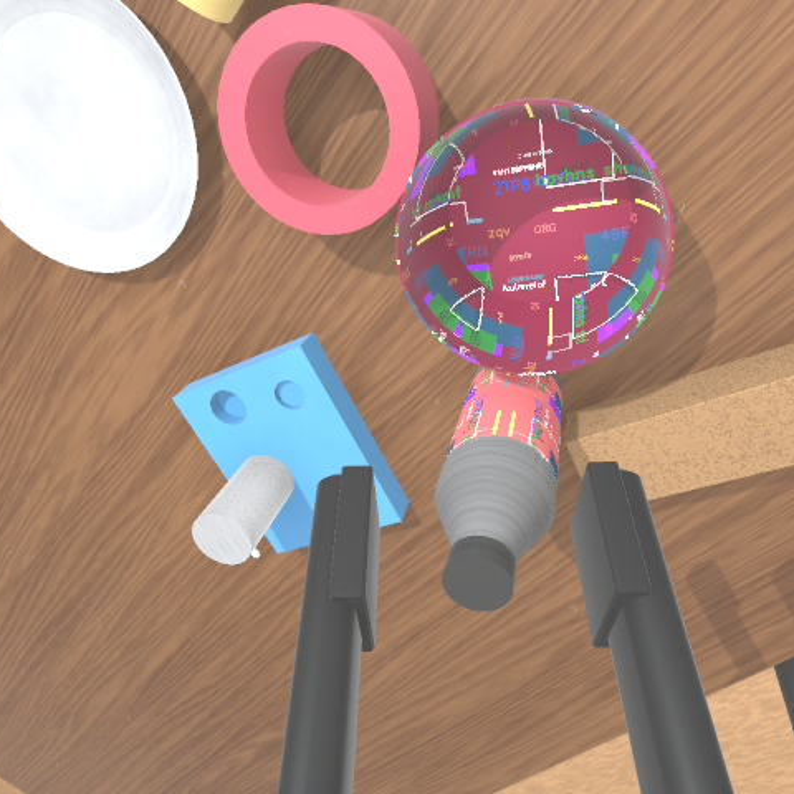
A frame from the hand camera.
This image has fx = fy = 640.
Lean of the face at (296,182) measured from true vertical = 0°
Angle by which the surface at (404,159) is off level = 1°
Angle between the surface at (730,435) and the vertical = 90°
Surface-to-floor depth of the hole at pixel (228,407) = 11 millimeters
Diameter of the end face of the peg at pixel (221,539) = 41 millimeters
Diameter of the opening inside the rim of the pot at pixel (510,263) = 125 millimeters
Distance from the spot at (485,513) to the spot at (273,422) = 210 millimeters
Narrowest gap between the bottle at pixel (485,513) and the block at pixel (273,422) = 81 millimeters
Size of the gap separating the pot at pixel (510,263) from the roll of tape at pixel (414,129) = 4 millimeters
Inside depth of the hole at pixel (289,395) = 5 millimeters
